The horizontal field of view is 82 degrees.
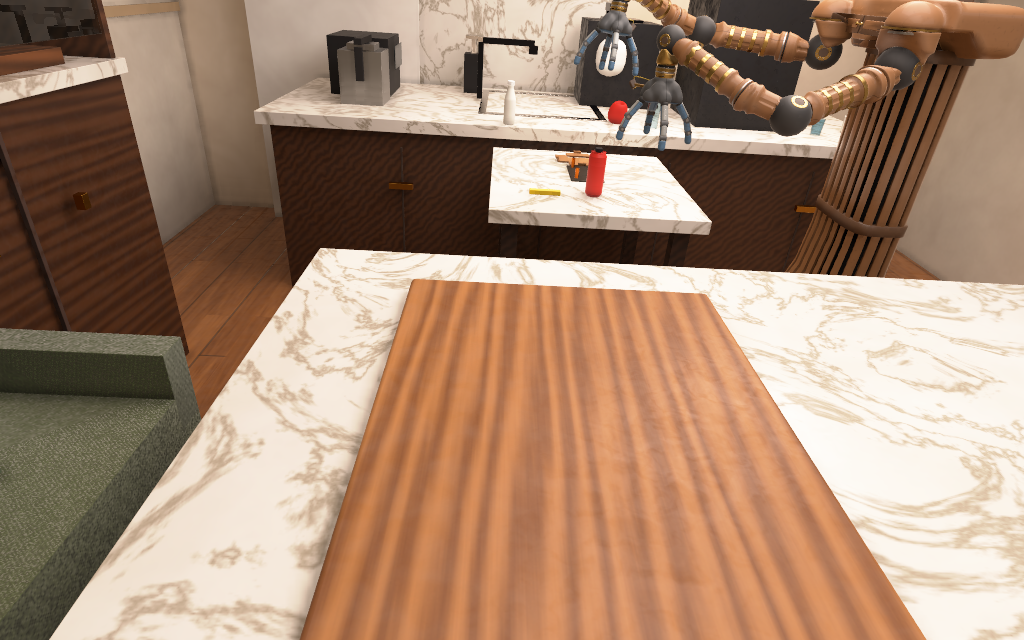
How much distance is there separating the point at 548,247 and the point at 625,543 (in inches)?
100.71

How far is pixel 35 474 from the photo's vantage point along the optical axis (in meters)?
1.24

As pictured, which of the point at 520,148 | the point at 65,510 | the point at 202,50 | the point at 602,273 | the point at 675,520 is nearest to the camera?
the point at 675,520

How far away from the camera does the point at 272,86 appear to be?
382.1cm

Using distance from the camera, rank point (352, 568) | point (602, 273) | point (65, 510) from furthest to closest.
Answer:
1. point (602, 273)
2. point (65, 510)
3. point (352, 568)

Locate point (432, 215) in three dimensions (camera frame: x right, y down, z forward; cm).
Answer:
(-42.2, -55.5, 314.4)

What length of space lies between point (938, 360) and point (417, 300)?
1.15m

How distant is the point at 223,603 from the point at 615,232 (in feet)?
9.10

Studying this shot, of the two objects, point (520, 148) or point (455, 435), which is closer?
point (455, 435)

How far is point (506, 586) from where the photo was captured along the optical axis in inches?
28.05

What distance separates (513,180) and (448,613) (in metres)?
1.96

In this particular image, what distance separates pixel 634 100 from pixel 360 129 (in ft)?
5.33

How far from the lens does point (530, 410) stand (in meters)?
1.01

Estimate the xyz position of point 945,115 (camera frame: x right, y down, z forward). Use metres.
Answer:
(1.405, -0.663, 1.921)

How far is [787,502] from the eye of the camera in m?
0.86

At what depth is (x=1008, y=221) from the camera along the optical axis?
3496 millimetres

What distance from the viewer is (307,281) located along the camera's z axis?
1.44 m

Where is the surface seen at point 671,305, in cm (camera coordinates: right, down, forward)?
(37.1, -3.4, 137.7)

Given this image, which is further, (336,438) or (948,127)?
(948,127)

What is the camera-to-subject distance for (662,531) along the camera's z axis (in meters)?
0.80

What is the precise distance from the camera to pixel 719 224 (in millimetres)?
3184

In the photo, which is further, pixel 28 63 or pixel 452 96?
pixel 452 96

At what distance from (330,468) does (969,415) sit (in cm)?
117.2
